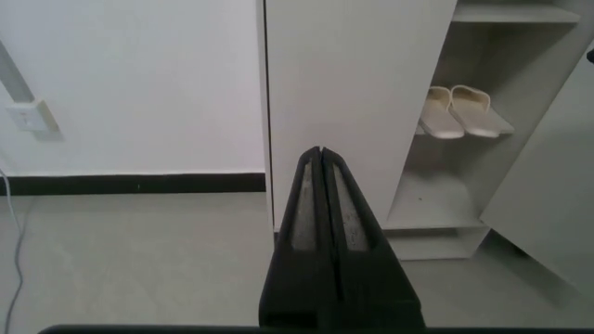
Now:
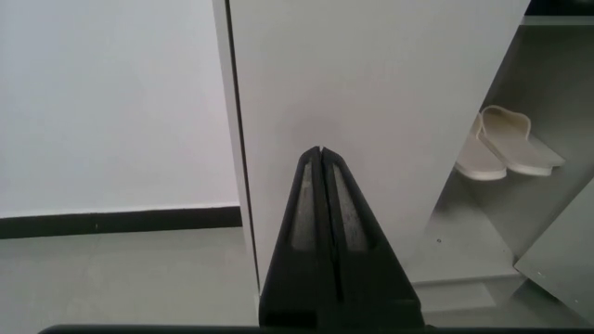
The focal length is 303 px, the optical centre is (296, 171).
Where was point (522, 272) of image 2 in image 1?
[486, 224]
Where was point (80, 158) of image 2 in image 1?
[133, 126]
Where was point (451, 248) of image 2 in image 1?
[430, 203]
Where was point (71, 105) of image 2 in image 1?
[132, 82]
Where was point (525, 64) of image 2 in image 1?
[490, 55]
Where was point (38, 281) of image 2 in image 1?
[95, 227]
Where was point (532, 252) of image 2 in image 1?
[491, 203]
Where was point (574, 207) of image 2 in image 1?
[517, 163]
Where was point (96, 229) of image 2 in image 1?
[139, 189]
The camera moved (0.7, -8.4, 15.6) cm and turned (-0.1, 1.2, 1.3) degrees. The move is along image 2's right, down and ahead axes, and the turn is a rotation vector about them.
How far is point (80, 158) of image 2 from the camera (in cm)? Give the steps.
Same point in image 1: (133, 126)
Lens distortion: small
With the camera's turn undone = (133, 126) rotated by (0.1, -1.2, -1.3) degrees = (124, 129)
Disparity in x = 124 − 80 = 44 px
Pixels from centre = 124 − 296 = -172 px
Depth = (focal length × move right − pixels from centre × move ahead) / disparity = (303 × 0.7 − (-172) × 15.6) / 44 = (212.1 − (-2683.2)) / 44 = 2895.3 / 44 = 65.8 cm
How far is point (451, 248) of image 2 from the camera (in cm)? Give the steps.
Same point in image 1: (430, 203)
Lens distortion: small
With the camera's turn undone = (430, 203) rotated by (0.1, -1.2, -1.3) degrees = (423, 199)
Disparity in y = 199 − 248 = -49 px
Pixels from centre = 199 − 171 = 28 px
Depth = (focal length × move down − pixels from centre × move ahead) / disparity = (303 × (-8.4) − 28 × 15.6) / (-49) = (-2545.2 − 436.8) / (-49) = -2982 / (-49) = 60.9 cm
